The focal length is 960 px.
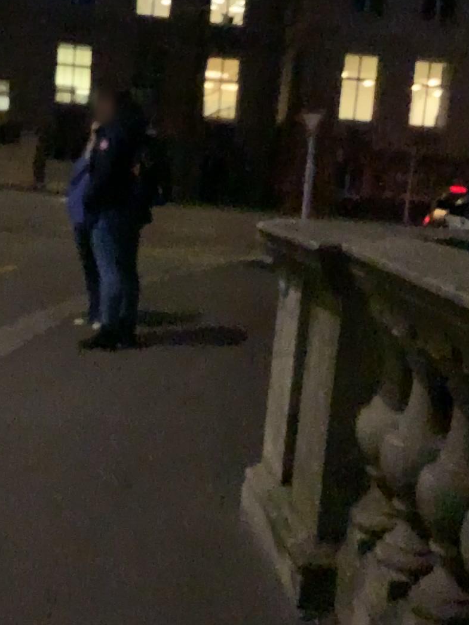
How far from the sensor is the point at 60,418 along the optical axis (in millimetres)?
4598

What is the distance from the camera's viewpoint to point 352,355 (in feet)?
8.62

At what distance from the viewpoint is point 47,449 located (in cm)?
407

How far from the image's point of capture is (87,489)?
3.62 metres

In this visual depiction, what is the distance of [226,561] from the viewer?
3.08m

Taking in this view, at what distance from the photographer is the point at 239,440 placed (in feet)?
14.5

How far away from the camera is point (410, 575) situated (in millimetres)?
2357

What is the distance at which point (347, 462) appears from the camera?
269cm

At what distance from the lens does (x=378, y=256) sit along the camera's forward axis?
2291mm
